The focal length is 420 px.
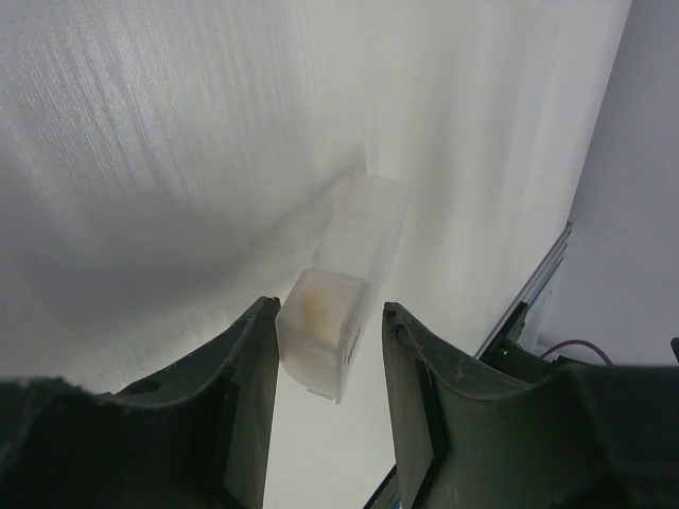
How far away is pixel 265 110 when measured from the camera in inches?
5.24

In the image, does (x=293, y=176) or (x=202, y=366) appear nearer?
(x=202, y=366)

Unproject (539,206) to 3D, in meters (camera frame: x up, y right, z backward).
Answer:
(0.057, 0.226, -0.471)

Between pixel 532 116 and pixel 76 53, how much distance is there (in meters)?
0.340

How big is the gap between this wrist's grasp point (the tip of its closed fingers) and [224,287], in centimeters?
3.8

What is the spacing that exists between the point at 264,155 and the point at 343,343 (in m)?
0.067

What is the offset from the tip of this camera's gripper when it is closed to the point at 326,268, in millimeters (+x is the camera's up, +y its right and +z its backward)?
(14, -2, -3)

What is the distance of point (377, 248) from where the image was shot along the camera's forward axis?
0.517 ft

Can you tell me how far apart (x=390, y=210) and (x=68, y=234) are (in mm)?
111

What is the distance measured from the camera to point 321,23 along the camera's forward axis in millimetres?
138

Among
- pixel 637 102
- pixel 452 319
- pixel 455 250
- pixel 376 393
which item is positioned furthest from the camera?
pixel 637 102

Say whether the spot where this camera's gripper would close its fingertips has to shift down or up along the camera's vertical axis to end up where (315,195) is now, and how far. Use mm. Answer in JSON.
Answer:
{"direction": "up", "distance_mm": 43}

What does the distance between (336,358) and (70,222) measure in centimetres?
8.3

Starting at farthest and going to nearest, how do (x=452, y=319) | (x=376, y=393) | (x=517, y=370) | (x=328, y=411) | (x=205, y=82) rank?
1. (x=517, y=370)
2. (x=452, y=319)
3. (x=376, y=393)
4. (x=328, y=411)
5. (x=205, y=82)

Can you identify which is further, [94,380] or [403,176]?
[403,176]

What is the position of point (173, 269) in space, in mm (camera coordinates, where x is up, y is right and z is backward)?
(-4, -51, -127)

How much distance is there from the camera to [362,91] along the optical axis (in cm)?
16.6

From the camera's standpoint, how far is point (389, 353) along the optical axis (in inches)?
4.76

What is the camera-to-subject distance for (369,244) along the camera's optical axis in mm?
159

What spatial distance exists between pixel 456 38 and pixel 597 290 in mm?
683

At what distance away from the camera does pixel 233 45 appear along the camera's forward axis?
117mm

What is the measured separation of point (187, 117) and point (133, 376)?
81mm

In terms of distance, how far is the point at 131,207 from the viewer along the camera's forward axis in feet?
0.361

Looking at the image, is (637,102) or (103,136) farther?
(637,102)

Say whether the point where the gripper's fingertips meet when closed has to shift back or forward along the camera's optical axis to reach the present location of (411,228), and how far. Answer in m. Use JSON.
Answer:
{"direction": "forward", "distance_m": 0.092}

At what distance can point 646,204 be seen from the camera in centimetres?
61.3

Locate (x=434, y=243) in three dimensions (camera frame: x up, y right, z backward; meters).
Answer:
(0.009, 0.062, -0.275)
